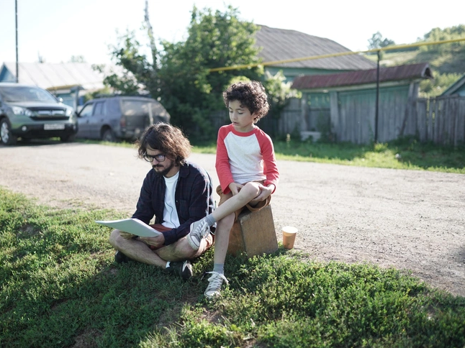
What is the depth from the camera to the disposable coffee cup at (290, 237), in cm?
392.4
